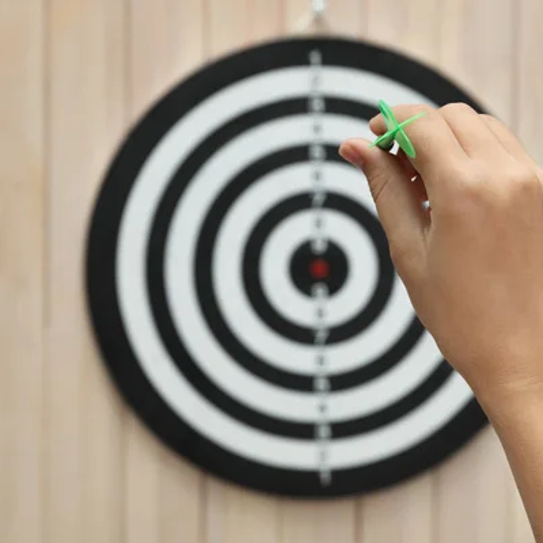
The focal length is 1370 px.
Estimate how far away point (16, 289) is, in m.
1.18
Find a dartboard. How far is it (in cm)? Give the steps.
Position in the image: (270, 278)
Endpoints: (226, 59), (315, 494)
Size in pixels = √((315 − 226)² + (494 − 59)²) = 444 px
Actual size ≈ 38.5 cm
Distance = focal length × actual size ÷ size in pixels = 1370 × 38.5 ÷ 444 = 118.8 cm
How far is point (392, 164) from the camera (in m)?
0.82
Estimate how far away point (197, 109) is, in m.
1.18
